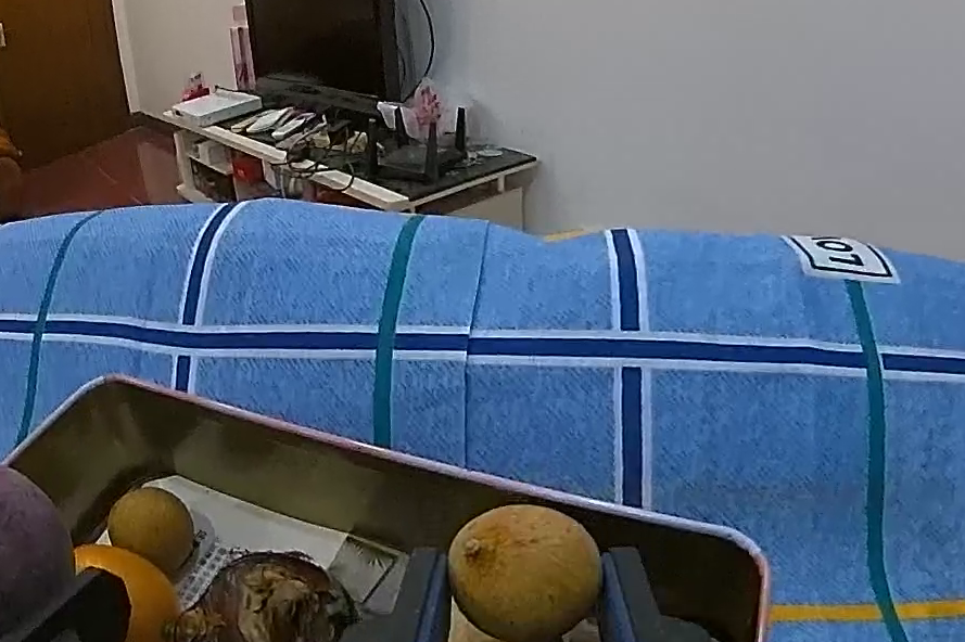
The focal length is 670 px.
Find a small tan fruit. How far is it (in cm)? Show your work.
Pixel: (528, 573)
Opposite edges: (452, 587), (600, 563)
Span in pixels = sqrt((600 - 452)^2 + (587 - 563)^2) = 150 px
Real span ≈ 2.6 cm
Depth = focal length * real span / span in pixels = 670 * 2.6 / 150 = 11.6 cm
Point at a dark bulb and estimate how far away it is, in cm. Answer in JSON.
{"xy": [267, 621], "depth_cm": 13.9}
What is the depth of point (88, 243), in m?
0.234
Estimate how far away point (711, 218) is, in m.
1.224
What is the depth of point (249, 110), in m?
1.870
